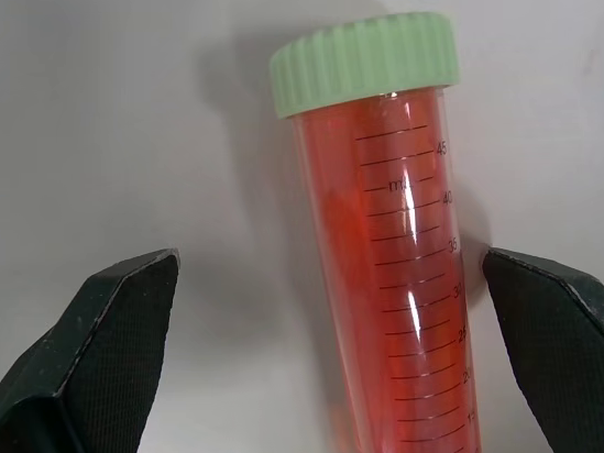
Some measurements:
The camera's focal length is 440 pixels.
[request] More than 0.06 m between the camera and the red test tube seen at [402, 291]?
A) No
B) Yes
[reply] B)
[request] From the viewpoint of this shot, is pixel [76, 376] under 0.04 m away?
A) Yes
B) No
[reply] B)
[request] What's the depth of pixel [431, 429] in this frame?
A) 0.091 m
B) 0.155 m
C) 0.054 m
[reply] A)
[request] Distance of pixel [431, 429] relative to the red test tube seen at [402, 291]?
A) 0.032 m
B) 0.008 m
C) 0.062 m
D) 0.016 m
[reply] A)
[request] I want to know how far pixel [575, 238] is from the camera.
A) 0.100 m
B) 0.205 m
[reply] A)
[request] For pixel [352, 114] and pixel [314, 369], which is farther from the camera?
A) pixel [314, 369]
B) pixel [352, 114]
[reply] A)
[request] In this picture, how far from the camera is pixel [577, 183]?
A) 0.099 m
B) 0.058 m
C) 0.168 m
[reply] A)
